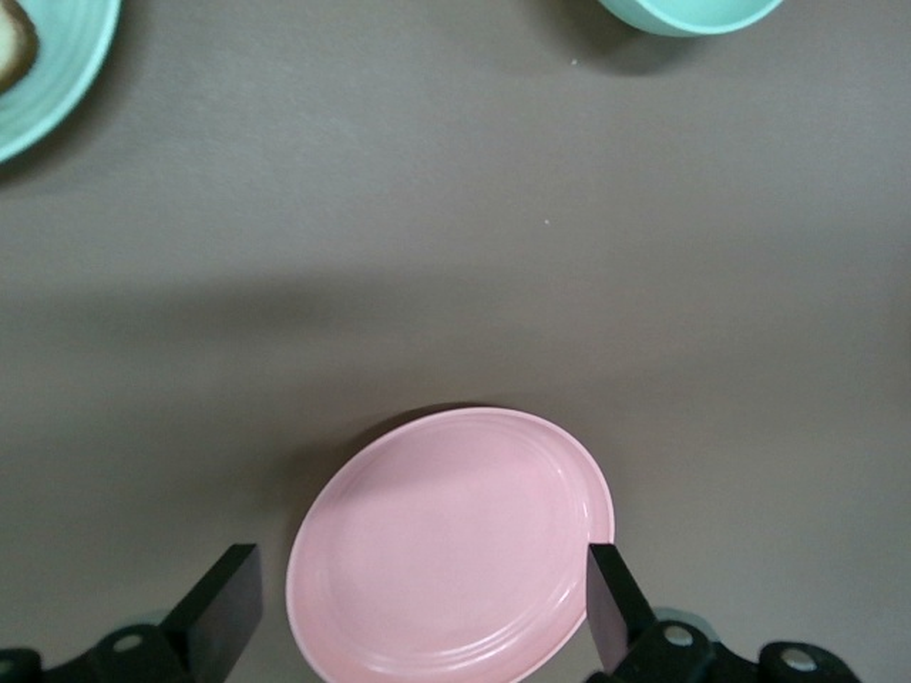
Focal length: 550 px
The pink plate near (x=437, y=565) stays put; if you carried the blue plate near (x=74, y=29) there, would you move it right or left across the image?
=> right
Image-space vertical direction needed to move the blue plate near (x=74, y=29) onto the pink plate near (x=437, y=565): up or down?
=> down
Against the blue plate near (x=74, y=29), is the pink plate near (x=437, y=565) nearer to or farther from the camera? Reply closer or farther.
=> farther
